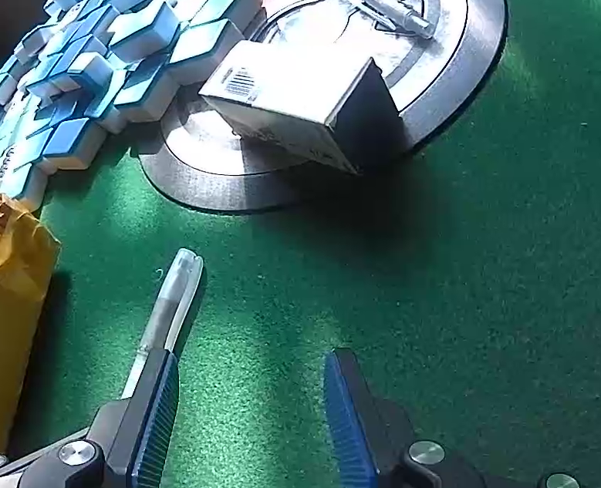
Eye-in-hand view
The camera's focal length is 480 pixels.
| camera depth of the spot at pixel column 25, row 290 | 21.8 centimeters. |
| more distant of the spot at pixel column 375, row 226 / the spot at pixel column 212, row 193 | The spot at pixel column 212, row 193. |
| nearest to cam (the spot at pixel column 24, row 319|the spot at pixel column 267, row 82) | The spot at pixel column 267, row 82. |
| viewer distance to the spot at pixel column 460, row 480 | 7.4 centimeters. |
